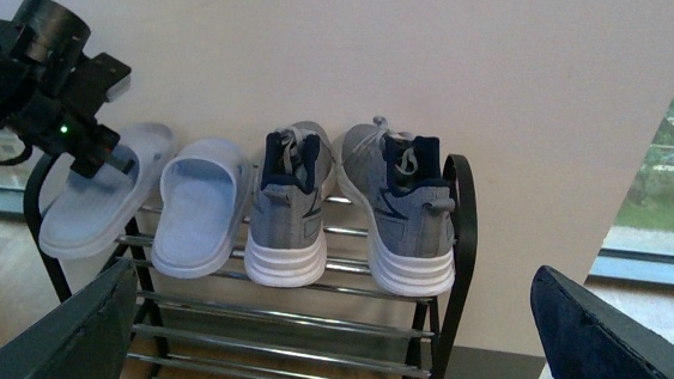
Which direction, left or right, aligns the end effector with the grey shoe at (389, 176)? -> right
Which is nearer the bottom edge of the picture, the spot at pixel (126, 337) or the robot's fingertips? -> the spot at pixel (126, 337)
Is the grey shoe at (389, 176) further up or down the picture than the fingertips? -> up
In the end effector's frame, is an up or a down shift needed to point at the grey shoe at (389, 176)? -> down
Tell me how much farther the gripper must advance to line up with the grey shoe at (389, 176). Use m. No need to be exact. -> 0.31 m
